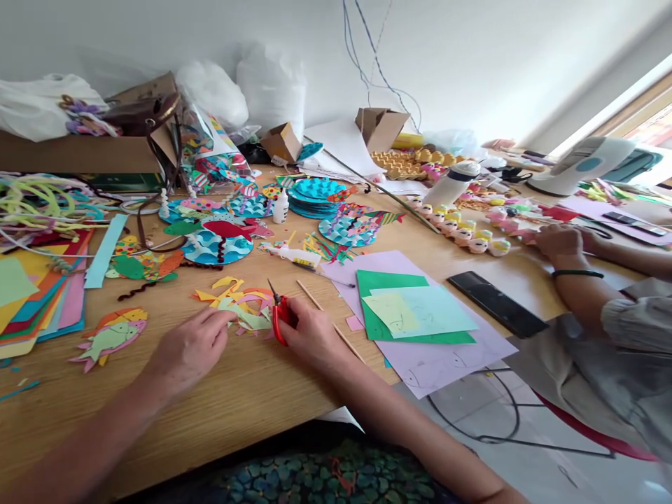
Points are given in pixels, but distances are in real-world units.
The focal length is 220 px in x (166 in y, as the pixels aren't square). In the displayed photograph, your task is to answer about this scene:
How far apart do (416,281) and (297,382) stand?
316 mm

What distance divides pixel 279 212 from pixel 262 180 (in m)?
0.295

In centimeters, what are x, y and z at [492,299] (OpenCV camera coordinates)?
(29.8, 12.3, 48.8)

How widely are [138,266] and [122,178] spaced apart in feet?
1.064

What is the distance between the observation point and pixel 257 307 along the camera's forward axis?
34.2cm

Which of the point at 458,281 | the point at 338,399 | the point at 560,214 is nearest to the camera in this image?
the point at 338,399

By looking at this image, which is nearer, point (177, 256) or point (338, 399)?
point (338, 399)

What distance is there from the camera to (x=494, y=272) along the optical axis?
1.873 feet

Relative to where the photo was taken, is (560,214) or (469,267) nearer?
(469,267)

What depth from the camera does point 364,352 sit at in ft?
1.091

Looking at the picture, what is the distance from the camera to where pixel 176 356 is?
0.189m

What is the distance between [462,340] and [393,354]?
0.126 m

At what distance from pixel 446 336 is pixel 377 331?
0.372 ft

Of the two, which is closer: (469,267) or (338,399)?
(338,399)

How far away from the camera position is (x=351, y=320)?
1.207 feet

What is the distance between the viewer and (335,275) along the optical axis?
1.420 ft

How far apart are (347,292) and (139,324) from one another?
333 millimetres

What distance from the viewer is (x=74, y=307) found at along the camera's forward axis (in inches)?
10.04

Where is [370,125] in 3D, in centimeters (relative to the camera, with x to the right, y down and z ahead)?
(13.8, -71.2, 96.6)

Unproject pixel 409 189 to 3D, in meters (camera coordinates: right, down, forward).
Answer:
(0.262, -0.304, 0.859)

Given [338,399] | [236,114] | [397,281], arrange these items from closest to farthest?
1. [338,399]
2. [397,281]
3. [236,114]

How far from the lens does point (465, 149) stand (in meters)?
1.208

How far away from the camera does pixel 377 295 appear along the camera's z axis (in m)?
0.419
